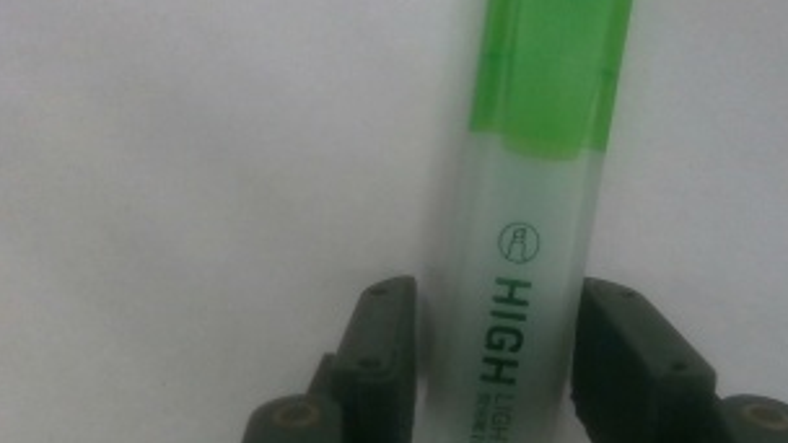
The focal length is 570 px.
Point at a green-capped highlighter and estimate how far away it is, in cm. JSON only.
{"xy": [558, 11], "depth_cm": 8.4}
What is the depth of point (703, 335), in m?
0.123
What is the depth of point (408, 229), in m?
0.120
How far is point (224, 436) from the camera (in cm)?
12.6
